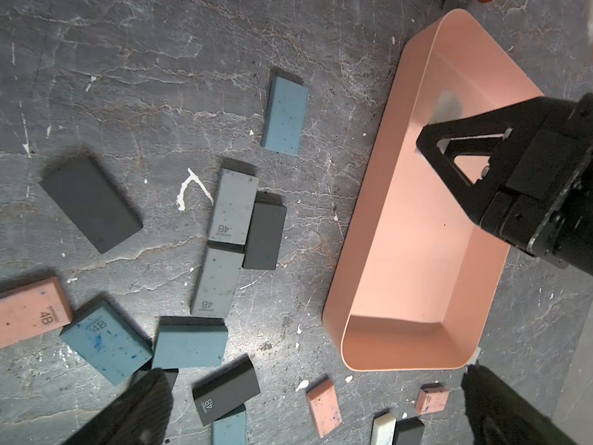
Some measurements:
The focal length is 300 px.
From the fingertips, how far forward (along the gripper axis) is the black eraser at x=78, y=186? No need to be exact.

That'd be 3 in.

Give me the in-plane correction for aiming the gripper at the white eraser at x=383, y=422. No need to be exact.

3 in to the right and 9 in down.

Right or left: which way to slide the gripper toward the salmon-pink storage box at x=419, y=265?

Right!

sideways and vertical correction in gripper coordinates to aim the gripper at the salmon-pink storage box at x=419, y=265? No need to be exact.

It's 4 in to the right and 4 in down in the gripper's frame.

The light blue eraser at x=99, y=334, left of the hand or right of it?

Left, I think.

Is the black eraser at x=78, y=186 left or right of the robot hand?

Left, judging by the image.

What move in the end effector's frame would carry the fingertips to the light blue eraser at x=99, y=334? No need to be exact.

Measured from the fingertips in gripper coordinates, the light blue eraser at x=99, y=334 lies 5 in to the left, 2 in down and 2 in forward.

